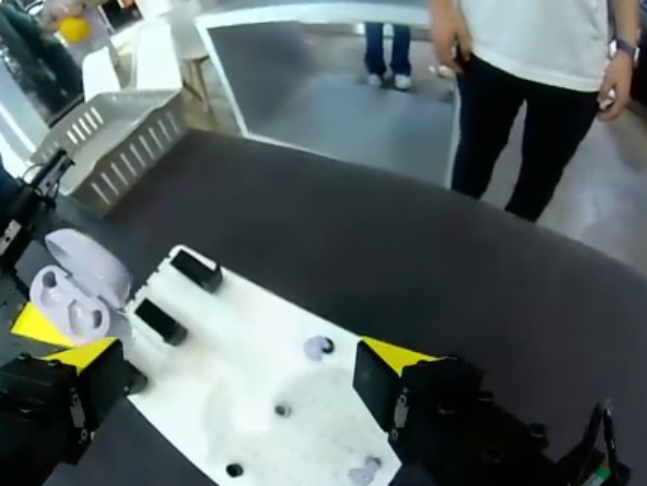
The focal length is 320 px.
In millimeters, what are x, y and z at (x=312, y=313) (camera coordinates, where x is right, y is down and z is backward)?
(-8, 59, -265)

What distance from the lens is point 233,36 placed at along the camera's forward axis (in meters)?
1.281

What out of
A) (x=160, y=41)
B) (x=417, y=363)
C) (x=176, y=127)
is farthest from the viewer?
(x=160, y=41)

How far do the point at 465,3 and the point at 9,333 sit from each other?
92.9cm

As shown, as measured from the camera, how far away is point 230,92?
142.4cm

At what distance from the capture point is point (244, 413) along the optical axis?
216 millimetres

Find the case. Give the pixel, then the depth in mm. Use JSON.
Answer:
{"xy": [80, 297], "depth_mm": 102}

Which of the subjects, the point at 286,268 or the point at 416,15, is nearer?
the point at 286,268

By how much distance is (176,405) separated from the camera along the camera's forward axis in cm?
22.3

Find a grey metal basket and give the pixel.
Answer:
(116, 140)

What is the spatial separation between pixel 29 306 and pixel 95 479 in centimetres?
20.8

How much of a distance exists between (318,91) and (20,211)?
191.8 centimetres

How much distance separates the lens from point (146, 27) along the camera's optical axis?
120.6cm

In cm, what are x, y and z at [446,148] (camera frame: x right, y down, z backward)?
(58.7, -42.5, -136.4)

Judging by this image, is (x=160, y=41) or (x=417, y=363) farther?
(x=160, y=41)

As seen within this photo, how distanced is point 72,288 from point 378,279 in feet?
0.754

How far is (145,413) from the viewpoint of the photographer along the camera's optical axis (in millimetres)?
219

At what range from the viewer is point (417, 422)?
2.76 inches

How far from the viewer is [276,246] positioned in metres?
0.311
